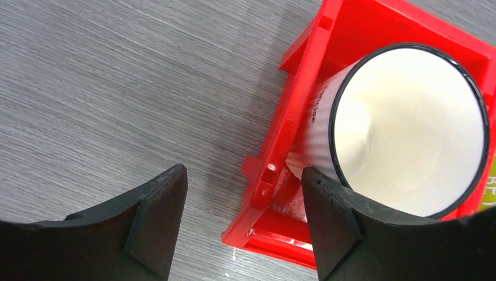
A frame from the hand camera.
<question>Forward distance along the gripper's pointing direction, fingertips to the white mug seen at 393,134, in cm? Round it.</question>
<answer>4 centimetres</answer>
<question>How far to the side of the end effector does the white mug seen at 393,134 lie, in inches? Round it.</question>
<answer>right by 4 inches</answer>
